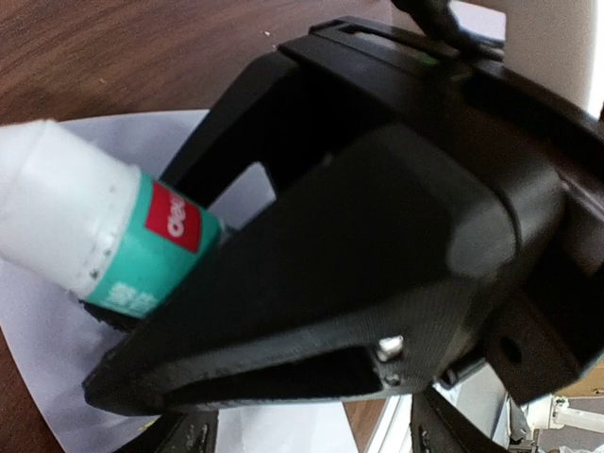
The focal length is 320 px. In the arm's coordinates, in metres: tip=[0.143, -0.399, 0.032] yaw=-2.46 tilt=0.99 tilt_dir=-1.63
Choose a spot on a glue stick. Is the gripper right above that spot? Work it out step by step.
Glue stick: pixel (89, 222)
Where the gripper would land: (259, 386)
Error right in the picture ≈ -0.071 m
Error up in the picture ≈ 0.040 m
Picture right, in the arm's axes = (cos(yaw), sin(yaw)) = (cos(-2.46), sin(-2.46)) = (-0.777, -0.630)
Picture up, in the arm's axes = (-sin(yaw), cos(yaw)) = (0.630, -0.777)
Move = error right × picture right + error up × picture up = -0.071 × (-0.777, -0.630) + 0.040 × (0.630, -0.777) = (0.080, 0.014) m
Target = tip + move = (0.143, -0.399) + (0.080, 0.014) = (0.223, -0.385) m
Length of the move = √(0.080² + 0.014²) = 0.081 m
Lined up (within 0.02 m)? 0.081 ≥ 0.02, so no
